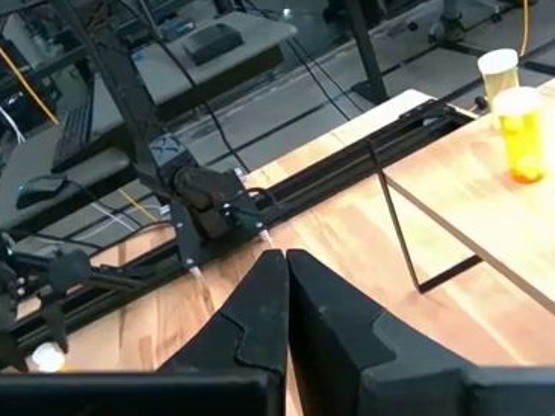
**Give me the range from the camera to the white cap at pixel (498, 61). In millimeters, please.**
Somewhere near 370 millimeters.

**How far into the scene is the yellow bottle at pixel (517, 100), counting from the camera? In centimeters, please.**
Looks like 32.2 centimeters.

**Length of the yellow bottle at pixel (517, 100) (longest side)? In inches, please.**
Around 2.5 inches, longest side.

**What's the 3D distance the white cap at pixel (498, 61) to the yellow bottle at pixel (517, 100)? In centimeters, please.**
About 6.2 centimeters apart.

